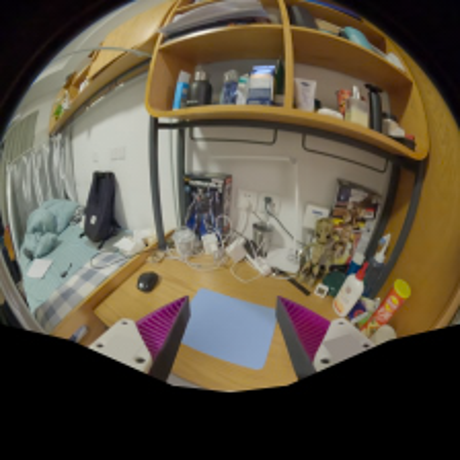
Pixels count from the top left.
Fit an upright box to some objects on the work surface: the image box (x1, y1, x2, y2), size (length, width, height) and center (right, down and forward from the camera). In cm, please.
- black computer mouse: [138, 271, 158, 292], [7.8, 5.7, 3.3], [-28.3, 18.1, 55.8] cm

